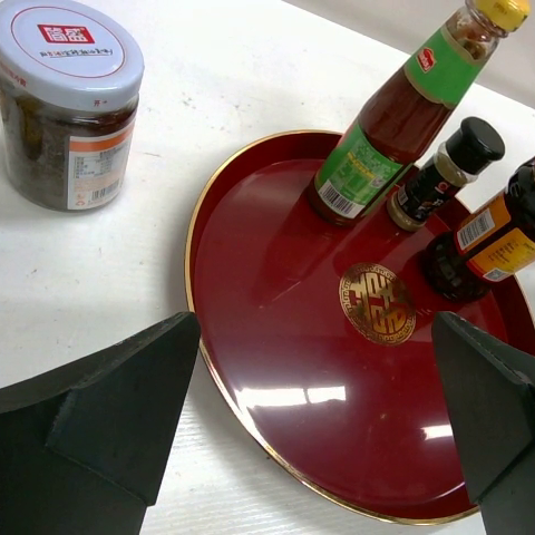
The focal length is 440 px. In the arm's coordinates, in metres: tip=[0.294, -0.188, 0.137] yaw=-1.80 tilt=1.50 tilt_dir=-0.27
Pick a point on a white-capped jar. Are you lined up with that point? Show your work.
White-capped jar: pixel (69, 66)
Going straight down, the gripper lands at: (209, 417)
Gap right in the image ≈ -0.109 m
Gap up in the image ≈ 0.110 m
Image right, in the arm's axes = (cos(yaw), sin(yaw)) = (cos(-1.80), sin(-1.80)) = (-0.227, -0.974)
Image up, in the arm's axes = (-sin(yaw), cos(yaw)) = (0.974, -0.227)
Move = gap right × image right + gap up × image up = -0.109 × (-0.227, -0.974) + 0.110 × (0.974, -0.227) = (0.132, 0.081) m
Goal = tip + move = (0.294, -0.188) + (0.132, 0.081) = (0.426, -0.107) m
Length of the move = √(0.132² + 0.081²) = 0.155 m
Lined up (within 0.02 m)? 0.155 ≥ 0.02, so no
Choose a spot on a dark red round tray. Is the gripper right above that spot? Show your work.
Dark red round tray: pixel (317, 311)
Going straight down, the gripper lands at: (209, 417)
Gap right in the image ≈ 0.062 m
Gap up in the image ≈ 0.081 m
Image right, in the arm's axes = (cos(yaw), sin(yaw)) = (cos(-1.80), sin(-1.80)) = (-0.227, -0.974)
Image up, in the arm's axes = (-sin(yaw), cos(yaw)) = (0.974, -0.227)
Move = gap right × image right + gap up × image up = 0.062 × (-0.227, -0.974) + 0.081 × (0.974, -0.227) = (0.065, -0.079) m
Goal = tip + move = (0.294, -0.188) + (0.065, -0.079) = (0.359, -0.267) m
Length of the move = √(0.065² + (-0.079)²) = 0.102 m
Lined up (within 0.02 m)? 0.102 ≥ 0.02, so no
